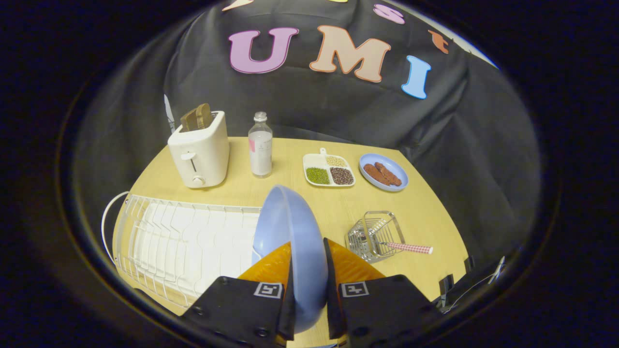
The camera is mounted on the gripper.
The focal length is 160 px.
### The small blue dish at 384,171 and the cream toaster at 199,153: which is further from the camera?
small blue dish

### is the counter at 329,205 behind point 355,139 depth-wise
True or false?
false

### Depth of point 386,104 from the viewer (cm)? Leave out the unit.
66.5

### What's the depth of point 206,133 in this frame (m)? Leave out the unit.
0.295

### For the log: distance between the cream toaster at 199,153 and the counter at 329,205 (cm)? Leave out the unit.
36.3

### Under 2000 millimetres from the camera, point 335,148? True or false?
true

